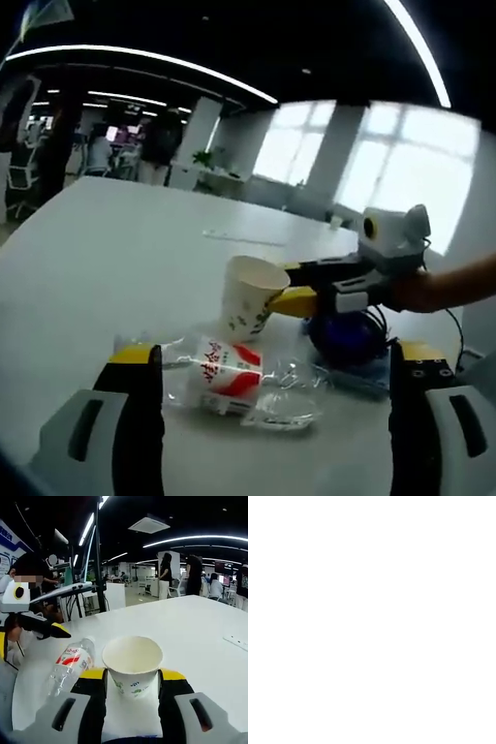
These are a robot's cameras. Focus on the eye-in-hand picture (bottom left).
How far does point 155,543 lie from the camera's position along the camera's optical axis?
3.605 metres

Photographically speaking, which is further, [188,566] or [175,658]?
[188,566]

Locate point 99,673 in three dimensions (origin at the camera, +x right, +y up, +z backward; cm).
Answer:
(-2.3, -4.9, -8.9)

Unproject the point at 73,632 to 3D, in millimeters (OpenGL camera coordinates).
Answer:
(-173, -41, -349)

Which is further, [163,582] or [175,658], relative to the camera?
[163,582]

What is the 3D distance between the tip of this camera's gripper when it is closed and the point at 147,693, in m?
0.058

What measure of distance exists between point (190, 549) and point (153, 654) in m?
5.910

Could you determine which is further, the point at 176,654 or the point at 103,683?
the point at 176,654

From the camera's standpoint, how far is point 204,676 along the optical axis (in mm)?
142

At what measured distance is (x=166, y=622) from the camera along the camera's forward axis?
0.369 metres

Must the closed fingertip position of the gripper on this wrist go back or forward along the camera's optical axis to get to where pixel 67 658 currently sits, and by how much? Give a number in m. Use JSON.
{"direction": "forward", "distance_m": 0.023}

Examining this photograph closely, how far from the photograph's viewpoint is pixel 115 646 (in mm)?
142

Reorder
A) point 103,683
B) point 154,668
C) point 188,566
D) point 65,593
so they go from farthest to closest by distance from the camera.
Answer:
point 188,566 → point 65,593 → point 154,668 → point 103,683

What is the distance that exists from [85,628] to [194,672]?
1.150ft

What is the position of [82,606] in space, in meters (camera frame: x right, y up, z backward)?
(-0.620, 0.207, -1.559)

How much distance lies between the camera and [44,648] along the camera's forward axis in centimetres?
26.1

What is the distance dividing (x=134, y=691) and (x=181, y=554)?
6.088 meters

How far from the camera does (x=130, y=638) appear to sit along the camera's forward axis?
0.150 meters

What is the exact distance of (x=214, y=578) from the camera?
192.1cm

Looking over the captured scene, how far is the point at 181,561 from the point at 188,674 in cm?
606.2

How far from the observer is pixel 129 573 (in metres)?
5.263

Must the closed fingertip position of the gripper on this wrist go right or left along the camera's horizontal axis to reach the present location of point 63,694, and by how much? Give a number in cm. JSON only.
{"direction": "left", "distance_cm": 6.0}

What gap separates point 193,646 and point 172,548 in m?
5.796

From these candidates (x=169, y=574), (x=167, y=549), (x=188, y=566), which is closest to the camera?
(x=188, y=566)

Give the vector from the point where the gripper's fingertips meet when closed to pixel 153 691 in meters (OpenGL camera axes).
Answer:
(0.026, -0.056, -0.016)

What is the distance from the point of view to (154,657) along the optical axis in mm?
118

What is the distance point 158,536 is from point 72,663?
4838mm
